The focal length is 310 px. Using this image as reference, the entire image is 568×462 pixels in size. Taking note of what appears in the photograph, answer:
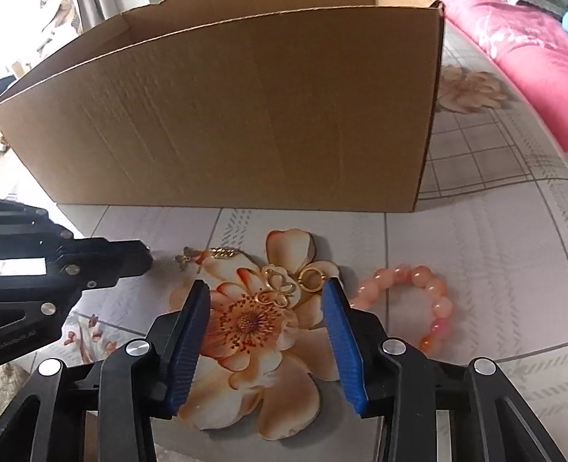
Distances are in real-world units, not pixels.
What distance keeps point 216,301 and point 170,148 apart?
0.276 feet

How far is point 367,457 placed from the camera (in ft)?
0.32

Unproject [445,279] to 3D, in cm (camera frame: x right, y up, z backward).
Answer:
(7.8, -2.4, -13.6)

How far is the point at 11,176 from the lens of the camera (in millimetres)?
291

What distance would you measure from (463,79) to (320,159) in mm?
201

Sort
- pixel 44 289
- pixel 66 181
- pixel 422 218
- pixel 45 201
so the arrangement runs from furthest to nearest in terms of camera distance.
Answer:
pixel 45 201 > pixel 66 181 > pixel 422 218 > pixel 44 289

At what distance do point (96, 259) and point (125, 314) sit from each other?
0.04 m

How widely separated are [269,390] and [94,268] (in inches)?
4.10

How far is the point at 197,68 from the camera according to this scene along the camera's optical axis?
11.2 cm

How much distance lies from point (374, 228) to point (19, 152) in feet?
0.89

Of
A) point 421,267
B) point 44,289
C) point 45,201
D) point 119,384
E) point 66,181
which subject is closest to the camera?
point 119,384

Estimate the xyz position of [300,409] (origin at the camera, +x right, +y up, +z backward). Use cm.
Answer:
(0.8, -7.5, -11.6)

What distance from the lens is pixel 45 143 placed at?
16.5 cm

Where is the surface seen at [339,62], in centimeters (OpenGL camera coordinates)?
(2.1, 6.2, -10.3)

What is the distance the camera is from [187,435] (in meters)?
0.11

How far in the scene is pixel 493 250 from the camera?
0.13 meters

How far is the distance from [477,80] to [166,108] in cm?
26.2

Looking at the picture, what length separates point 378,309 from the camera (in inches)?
5.39

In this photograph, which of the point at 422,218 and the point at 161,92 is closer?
the point at 161,92

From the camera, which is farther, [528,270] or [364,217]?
[364,217]

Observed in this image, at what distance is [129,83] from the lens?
0.12m

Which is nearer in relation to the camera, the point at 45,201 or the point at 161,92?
the point at 161,92

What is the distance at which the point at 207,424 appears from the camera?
4.54 inches
